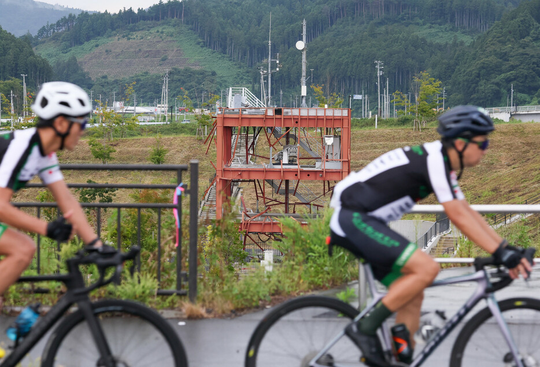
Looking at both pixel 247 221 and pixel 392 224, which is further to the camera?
pixel 247 221

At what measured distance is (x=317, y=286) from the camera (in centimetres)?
676

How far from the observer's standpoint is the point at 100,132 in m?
73.3

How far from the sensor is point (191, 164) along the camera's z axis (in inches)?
222

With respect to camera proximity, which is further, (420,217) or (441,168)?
(420,217)

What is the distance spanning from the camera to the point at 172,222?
6582mm

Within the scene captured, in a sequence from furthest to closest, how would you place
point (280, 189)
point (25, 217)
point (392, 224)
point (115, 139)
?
point (115, 139) > point (280, 189) > point (392, 224) > point (25, 217)

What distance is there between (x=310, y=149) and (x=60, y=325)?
3952cm

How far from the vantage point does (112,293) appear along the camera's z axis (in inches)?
231

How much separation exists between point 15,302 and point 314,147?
61.8 meters

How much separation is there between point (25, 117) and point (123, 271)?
73186 mm

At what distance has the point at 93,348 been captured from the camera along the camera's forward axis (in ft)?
10.5

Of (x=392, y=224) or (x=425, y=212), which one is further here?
(x=392, y=224)

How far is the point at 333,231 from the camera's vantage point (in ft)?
11.5

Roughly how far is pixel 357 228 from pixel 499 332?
3.30 feet

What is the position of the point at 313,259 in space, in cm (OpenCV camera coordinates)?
(51, 89, 688)

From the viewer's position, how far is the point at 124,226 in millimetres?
23891

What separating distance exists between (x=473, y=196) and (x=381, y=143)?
994 inches

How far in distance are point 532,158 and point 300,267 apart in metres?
59.5

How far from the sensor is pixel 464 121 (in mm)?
3242

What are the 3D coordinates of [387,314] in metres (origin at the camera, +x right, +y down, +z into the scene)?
(0.65, 0.73, 3.27)

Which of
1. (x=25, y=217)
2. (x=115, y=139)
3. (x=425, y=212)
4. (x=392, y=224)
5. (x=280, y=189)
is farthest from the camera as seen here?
(x=115, y=139)

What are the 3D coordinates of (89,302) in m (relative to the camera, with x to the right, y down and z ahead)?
(-0.97, 0.64, 3.16)
